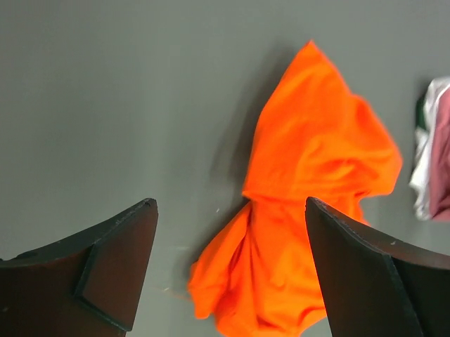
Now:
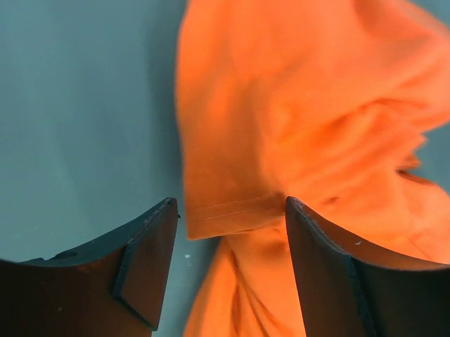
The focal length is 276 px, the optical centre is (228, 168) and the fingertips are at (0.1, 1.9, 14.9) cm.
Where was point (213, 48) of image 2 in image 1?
[291, 100]
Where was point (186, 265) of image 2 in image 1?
[215, 215]
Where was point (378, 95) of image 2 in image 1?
[359, 157]
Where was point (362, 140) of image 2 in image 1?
[343, 177]
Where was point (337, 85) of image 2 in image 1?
[344, 143]
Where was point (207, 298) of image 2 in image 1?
[222, 239]
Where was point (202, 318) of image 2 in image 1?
[217, 249]
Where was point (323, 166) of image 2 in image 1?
[322, 181]
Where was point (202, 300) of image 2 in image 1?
[218, 240]
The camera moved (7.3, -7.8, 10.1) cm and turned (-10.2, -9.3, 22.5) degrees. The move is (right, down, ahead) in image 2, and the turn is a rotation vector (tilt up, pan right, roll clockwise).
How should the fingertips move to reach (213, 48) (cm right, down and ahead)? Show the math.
In image 1: (291, 100)
Lens distortion: small
Without the rotation = (291, 100) rotated by (10.2, 9.3, -22.5) degrees = (300, 10)
Parallax in x = 300 - 213 = 87 px
Pixels from centre = 300 - 228 = 72 px
Depth = (focal length · move right - pixels from centre · move ahead) / parallax = (276 · 7.3 - 72 · 10.1) / 87 = (2014.8 - 727.2) / 87 = 1287.6 / 87 = 14.8 cm
Right of the camera = (x - centre x) · depth / focal length = (213 - 228) · 14.8 / 276 = -0.8 cm
Down from the camera = (y - centre y) · depth / focal length = (48 - 168) · 14.8 / 276 = -6.4 cm
Offset = (right, down, depth) - fingertips = (-0.8, -6.4, 14.8) - (0.1, 1.9, 14.9) = (-0.9, -8.3, -0.1) cm
Would the fingertips close on that exact spot? no
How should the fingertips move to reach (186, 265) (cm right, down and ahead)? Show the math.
In image 1: (215, 215)
Lens distortion: small
Without the rotation = (215, 215) rotated by (10.2, 9.3, -22.5) degrees = (268, 159)
Parallax in y = 159 - 265 = -106 px
Pixels from centre = 159 - 168 = -9 px
Depth = (focal length · move down - pixels from centre · move ahead) / parallax = (276 · (-7.8) - (-9) · 10.1) / (-106) = (-2152.8 - (-90.9)) / (-106) = -2061.9 / (-106) = 19.5 cm
Right of the camera = (x - centre x) · depth / focal length = (186 - 228) · 19.5 / 276 = -3.0 cm
Down from the camera = (y - centre y) · depth / focal length = (265 - 168) · 19.5 / 276 = 6.9 cm
Offset = (right, down, depth) - fingertips = (-3.0, 6.9, 19.5) - (0.1, 1.9, 14.9) = (-3.1, 5.0, 4.6) cm
Would the fingertips close on that exact spot? no
